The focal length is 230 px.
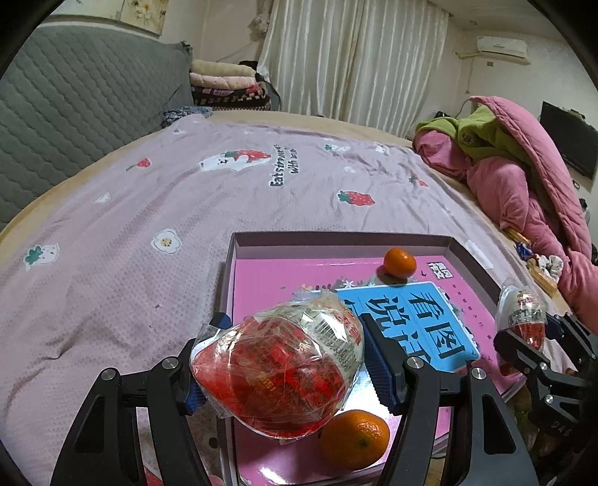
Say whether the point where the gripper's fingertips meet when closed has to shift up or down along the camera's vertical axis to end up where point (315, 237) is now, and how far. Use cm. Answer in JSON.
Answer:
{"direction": "up", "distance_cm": 5.6}

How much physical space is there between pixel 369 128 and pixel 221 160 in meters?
1.213

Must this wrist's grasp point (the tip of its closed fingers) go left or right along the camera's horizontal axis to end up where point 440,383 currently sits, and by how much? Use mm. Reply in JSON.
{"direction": "right", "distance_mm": 53}

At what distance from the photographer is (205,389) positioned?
0.069m

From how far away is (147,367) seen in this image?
0.445ft

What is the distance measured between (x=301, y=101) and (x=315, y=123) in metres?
1.575

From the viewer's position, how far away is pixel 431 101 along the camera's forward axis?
83.09 inches

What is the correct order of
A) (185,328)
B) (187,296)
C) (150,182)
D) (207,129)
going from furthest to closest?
(207,129) → (150,182) → (187,296) → (185,328)

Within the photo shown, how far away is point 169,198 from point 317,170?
0.305 meters

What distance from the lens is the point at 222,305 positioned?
160mm

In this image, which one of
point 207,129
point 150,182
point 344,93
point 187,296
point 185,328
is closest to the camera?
point 185,328

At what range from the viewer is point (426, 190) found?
496 mm

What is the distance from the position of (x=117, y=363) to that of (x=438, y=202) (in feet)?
2.036

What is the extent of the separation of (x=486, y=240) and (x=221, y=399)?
1.722 ft

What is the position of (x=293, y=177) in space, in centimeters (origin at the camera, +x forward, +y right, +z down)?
(42.3, -0.3, -15.1)

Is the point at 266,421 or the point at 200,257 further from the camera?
the point at 200,257

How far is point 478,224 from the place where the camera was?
0.399 m

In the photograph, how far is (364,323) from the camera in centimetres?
10.4

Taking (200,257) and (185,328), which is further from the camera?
(200,257)

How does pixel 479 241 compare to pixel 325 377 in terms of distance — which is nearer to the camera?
pixel 325 377

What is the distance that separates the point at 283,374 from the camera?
2.67 inches

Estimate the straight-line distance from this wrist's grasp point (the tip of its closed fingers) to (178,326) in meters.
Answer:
0.105

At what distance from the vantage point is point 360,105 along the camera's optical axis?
2184 millimetres

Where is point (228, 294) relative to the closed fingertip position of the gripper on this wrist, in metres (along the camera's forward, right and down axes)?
(0.051, -0.054, -0.004)

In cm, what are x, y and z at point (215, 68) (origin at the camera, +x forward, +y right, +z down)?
(119.0, -58.0, -137.1)

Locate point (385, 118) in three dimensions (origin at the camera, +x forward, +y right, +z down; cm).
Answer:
(229.0, 108.8, -167.1)

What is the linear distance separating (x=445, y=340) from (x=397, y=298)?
0.068 m
